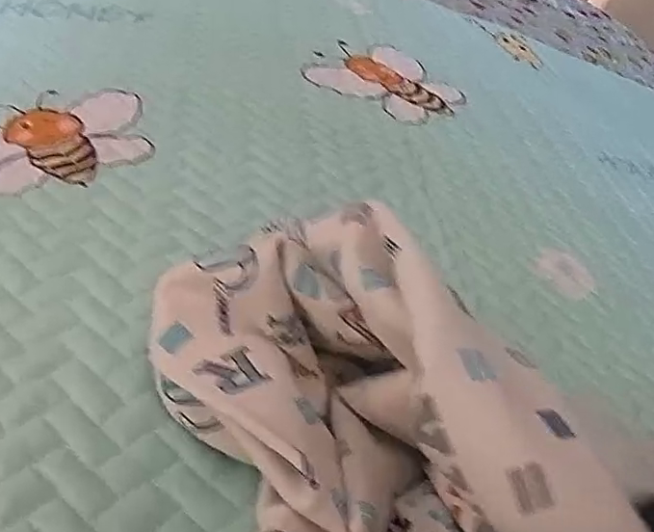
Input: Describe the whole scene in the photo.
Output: A crumpled piece of cream or pinkish fabric with a printed pattern lies on a pale green, quilted surface. The surface is decorated with cartoon bees that have orange heads and striped bodies. Another patterned fabric is partly visible in the top right corner.
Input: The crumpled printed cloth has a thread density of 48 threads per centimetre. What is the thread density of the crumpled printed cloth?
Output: 48 threads per centimetre
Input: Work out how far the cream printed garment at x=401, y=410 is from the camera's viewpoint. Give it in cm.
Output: 20.6 cm
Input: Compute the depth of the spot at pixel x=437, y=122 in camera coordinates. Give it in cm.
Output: 58.2 cm
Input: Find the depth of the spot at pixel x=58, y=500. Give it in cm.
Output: 21.3 cm
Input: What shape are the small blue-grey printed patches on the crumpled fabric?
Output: Roughly rectangular
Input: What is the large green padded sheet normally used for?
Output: Covering a bed or floor
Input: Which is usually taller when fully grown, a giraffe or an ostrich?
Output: A fully grown giraffe is usually taller than an ostrich.
